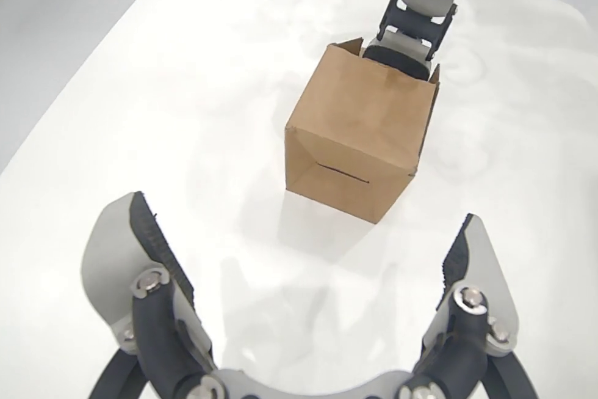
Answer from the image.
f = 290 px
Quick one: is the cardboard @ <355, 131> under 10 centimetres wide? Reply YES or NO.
YES.

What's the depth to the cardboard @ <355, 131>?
17.8 centimetres.

